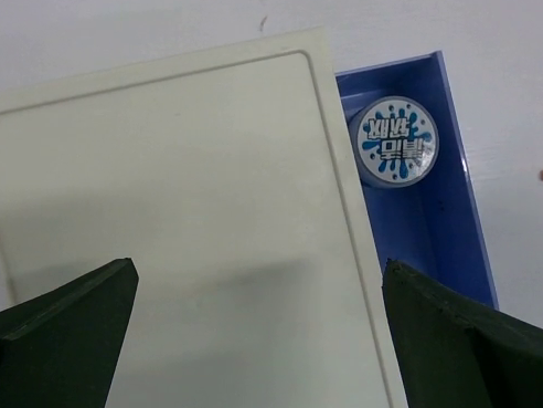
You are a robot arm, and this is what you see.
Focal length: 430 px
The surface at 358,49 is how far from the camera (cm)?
37.8 cm
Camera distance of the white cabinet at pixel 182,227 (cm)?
20.1 cm
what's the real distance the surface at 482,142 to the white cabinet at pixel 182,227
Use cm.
30.7 cm
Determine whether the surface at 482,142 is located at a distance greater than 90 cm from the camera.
no
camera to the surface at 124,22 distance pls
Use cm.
35.4 cm
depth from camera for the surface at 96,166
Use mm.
197 mm
